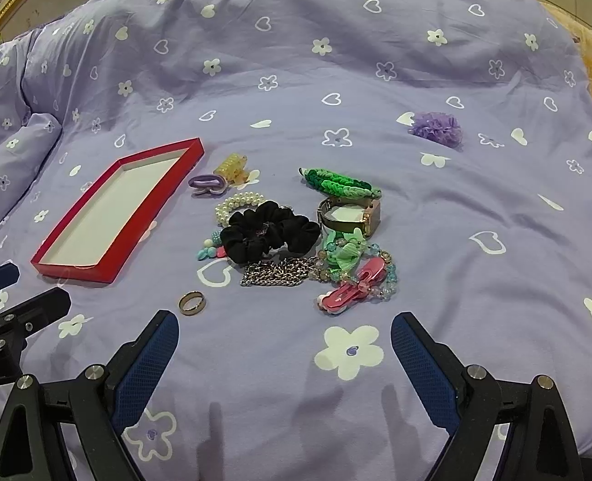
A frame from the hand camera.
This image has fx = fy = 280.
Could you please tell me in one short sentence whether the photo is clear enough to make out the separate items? Yes, the photo is fairly clear and evenly lit, so most items can be made out.
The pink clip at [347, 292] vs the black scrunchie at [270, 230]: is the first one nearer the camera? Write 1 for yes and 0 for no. 1
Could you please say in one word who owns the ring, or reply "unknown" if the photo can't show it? Unknown
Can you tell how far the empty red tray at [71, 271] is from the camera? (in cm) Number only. 25
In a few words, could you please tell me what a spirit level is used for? Checking that surfaces are level or plumb.
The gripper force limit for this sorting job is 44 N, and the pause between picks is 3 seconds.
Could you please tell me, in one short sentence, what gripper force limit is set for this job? The gripper force limit for this job is 44 N.
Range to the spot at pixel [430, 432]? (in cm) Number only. 12
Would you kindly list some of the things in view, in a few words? Tray, scrunchies, watch, ring, chain, beads, hair clips.
